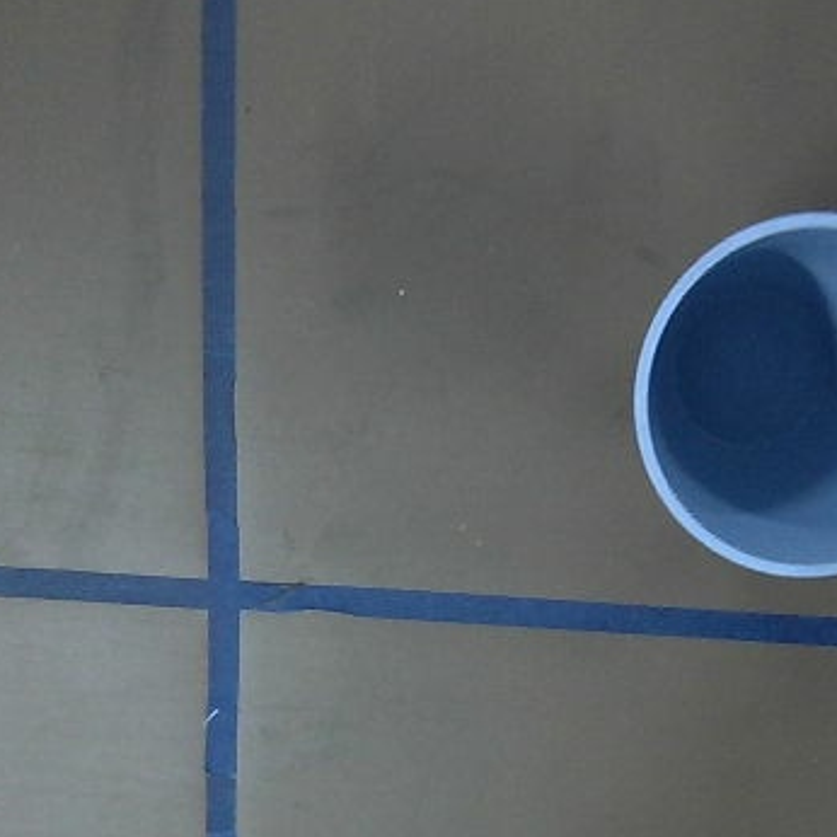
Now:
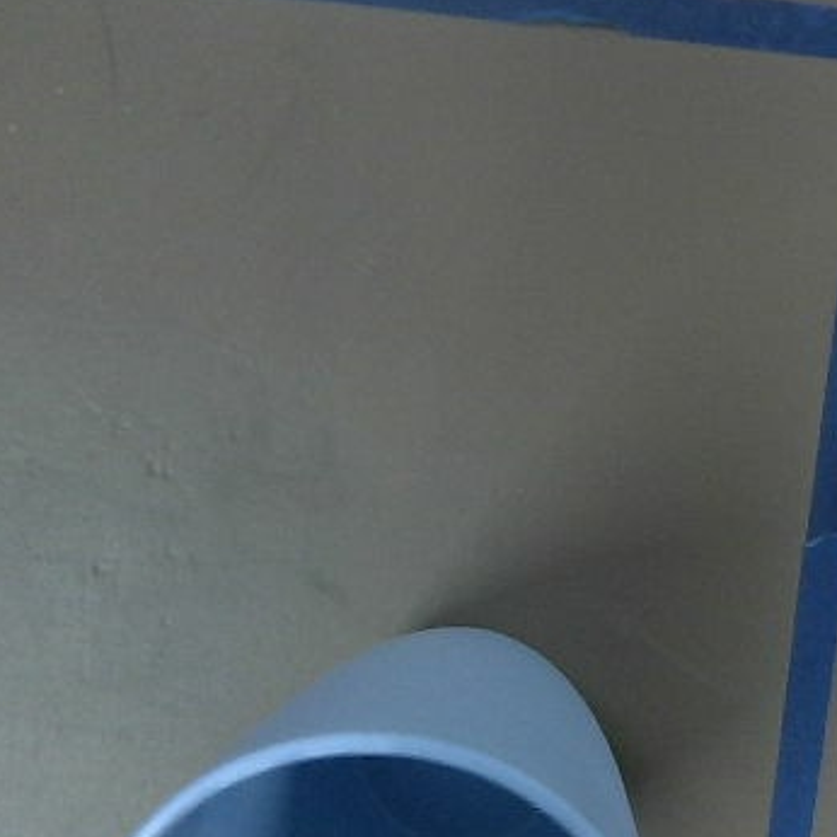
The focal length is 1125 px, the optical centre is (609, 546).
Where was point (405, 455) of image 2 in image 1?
[707, 156]
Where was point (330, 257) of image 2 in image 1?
[655, 10]
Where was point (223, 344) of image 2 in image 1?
[579, 78]
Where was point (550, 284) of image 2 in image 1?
[811, 24]
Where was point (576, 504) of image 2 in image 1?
[829, 187]
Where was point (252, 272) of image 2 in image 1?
[601, 23]
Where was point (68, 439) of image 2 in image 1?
[469, 152]
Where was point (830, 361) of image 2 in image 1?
out of view
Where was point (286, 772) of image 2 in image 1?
[652, 362]
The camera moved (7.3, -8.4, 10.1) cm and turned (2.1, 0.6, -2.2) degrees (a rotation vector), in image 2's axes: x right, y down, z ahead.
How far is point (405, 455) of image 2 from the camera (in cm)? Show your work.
Same point in image 1: (707, 156)
Lens distortion: small
Corrected for the turn = (707, 156) rotated by (-2.1, -0.6, 2.2) degrees = (708, 206)
Shift in x = 708 - 405 = 303 px
Pixels from centre = 708 - 609 = 99 px
Depth = (focal length · move right - pixels from centre · move ahead) / shift = (1125 · 7.3 - 99 · 10.1) / 303 = (8212.5 - 999.9) / 303 = 7212.6 / 303 = 23.8 cm
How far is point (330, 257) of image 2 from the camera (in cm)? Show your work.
Same point in image 1: (655, 10)
Lens distortion: small
Corrected for the turn = (655, 10) rotated by (-2.1, -0.6, 2.2) degrees = (662, 62)
Shift in x = 662 - 330 = 332 px
Pixels from centre = 662 - 609 = 53 px
Depth = (focal length · move right - pixels from centre · move ahead) / shift = (1125 · 7.3 - 53 · 10.1) / 332 = (8212.5 - 535.3) / 332 = 7677.2 / 332 = 23.1 cm
